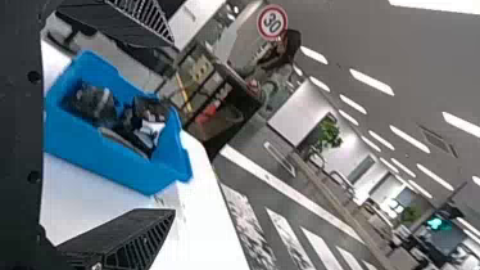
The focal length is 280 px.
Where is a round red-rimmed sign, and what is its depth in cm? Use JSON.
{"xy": [272, 22], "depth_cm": 373.7}
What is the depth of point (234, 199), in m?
2.787
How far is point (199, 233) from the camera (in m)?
0.501
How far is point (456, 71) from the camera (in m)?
3.204
